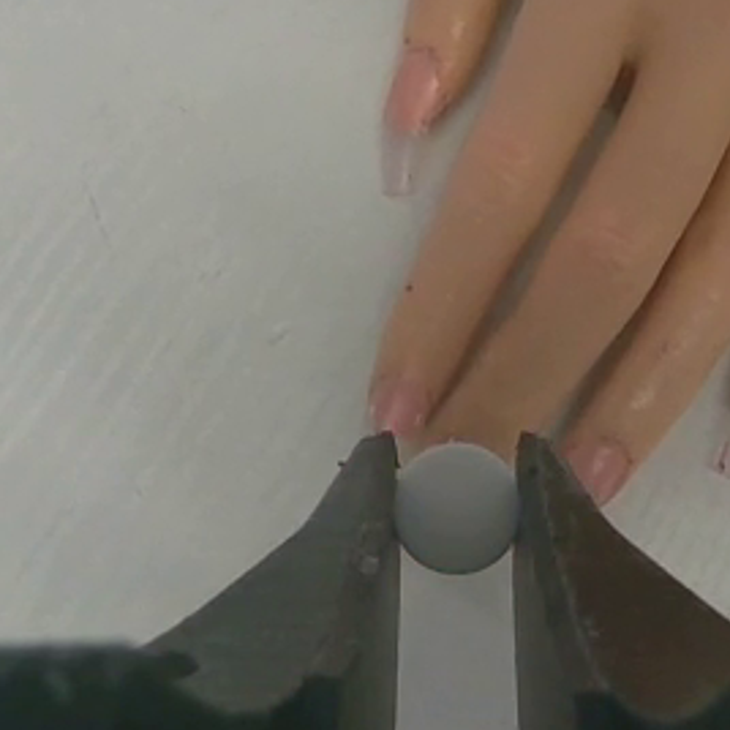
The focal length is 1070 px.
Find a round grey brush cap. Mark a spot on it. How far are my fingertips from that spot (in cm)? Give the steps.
Where the fingertips would meet: at (461, 466), depth ≈ 14.9 cm
Round grey brush cap: at (458, 488), depth ≈ 12.6 cm
Forward = object depth - fingertip depth = 12.6 - 14.9 = -2.3 cm
Right of the fingertips ≈ 0.0 cm
Down from the fingertips ≈ 0.0 cm
Total distance = sqrt(forward^2 + right^2 + down^2) = sqrt((-2.3)^2 + 0.0^2 + 0.0^2) = 2.3 cm
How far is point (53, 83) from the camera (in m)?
0.189
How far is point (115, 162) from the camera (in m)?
0.187
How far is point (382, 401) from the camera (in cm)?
17.4
